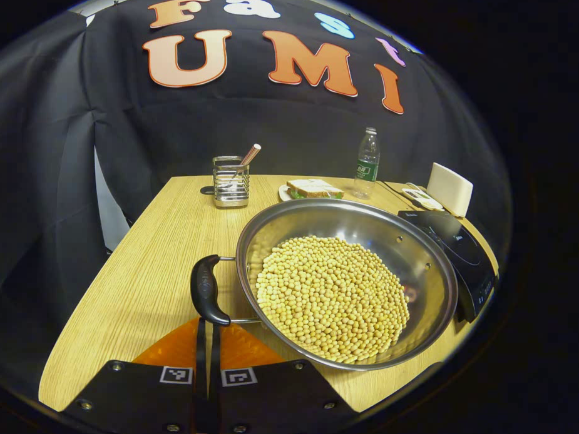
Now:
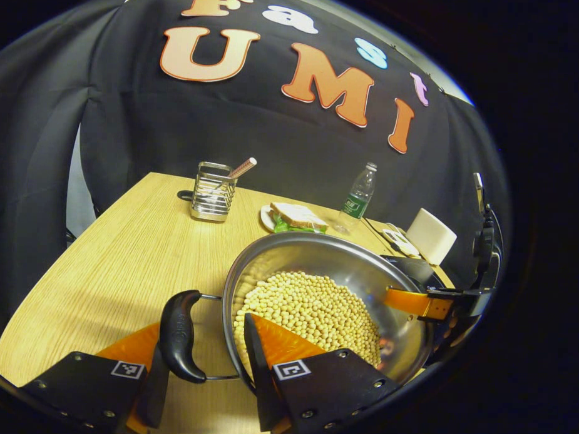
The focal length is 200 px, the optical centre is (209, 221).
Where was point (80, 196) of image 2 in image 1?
[111, 211]
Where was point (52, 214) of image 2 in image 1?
[88, 230]
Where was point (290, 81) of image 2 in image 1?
[273, 68]
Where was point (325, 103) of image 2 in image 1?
[312, 81]
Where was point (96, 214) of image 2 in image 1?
[129, 224]
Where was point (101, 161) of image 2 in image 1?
[124, 176]
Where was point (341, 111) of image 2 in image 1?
[330, 85]
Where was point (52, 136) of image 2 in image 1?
[72, 161]
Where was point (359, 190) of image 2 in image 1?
[366, 154]
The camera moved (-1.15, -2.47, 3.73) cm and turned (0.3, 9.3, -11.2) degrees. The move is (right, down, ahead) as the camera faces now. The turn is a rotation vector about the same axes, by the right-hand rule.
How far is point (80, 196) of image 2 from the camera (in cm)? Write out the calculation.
Same point in image 1: (111, 211)
Lens distortion: too large to triangulate
Depth by eye ≈ 63.7 cm
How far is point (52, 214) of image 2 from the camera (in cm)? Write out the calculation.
Same point in image 1: (88, 230)
Lens distortion: too large to triangulate
Depth by eye ≈ 47.9 cm
